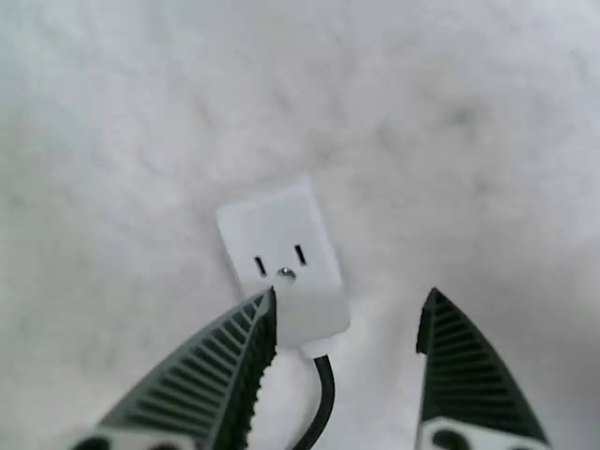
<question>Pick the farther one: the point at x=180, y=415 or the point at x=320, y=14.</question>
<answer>The point at x=320, y=14.</answer>
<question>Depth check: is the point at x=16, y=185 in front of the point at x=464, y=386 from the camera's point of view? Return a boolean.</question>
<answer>False</answer>
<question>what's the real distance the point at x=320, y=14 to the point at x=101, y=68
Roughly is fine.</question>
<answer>64 mm.</answer>
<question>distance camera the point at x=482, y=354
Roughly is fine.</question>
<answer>92 mm.</answer>
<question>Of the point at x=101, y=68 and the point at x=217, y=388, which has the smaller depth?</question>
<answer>The point at x=217, y=388.</answer>
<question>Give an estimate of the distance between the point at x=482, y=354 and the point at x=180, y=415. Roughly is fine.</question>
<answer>64 mm.</answer>
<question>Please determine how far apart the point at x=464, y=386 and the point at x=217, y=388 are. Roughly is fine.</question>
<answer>50 mm.</answer>
